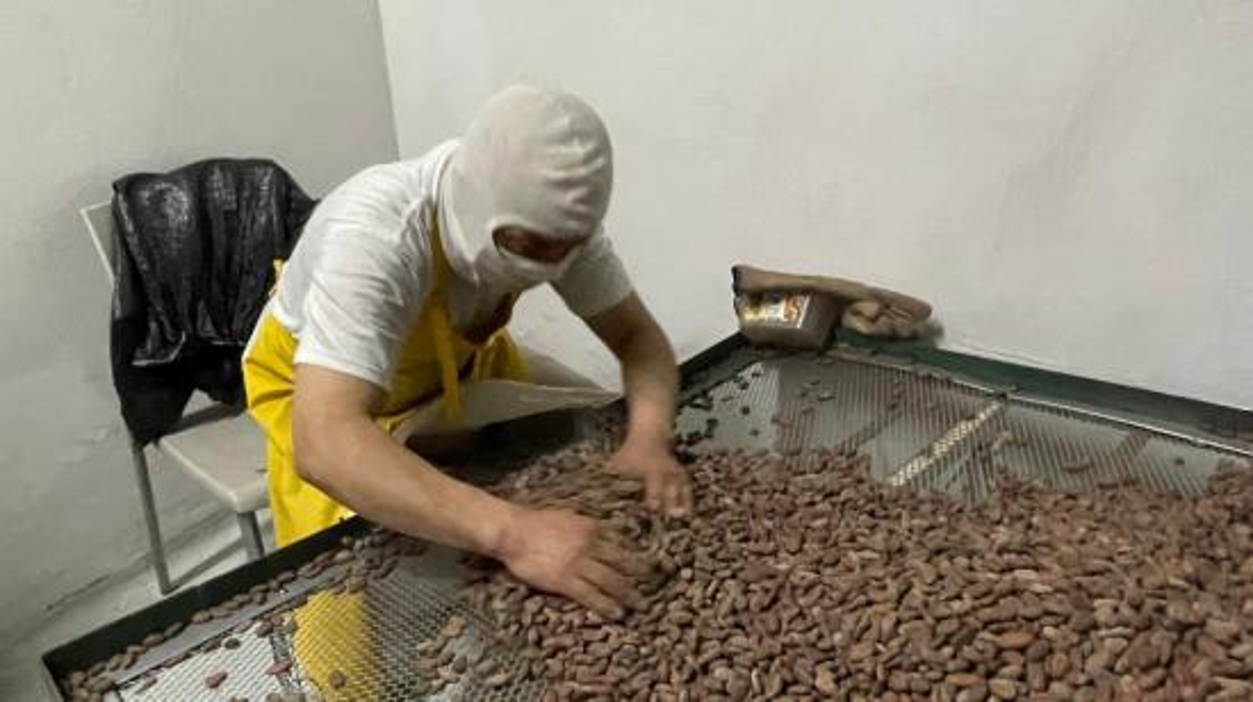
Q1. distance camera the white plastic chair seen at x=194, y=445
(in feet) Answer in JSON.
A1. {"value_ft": 9.4}

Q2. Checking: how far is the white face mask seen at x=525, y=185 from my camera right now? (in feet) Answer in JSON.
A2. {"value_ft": 6.5}

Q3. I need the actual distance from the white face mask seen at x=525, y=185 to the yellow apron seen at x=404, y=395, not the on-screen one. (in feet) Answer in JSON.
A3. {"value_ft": 1.7}

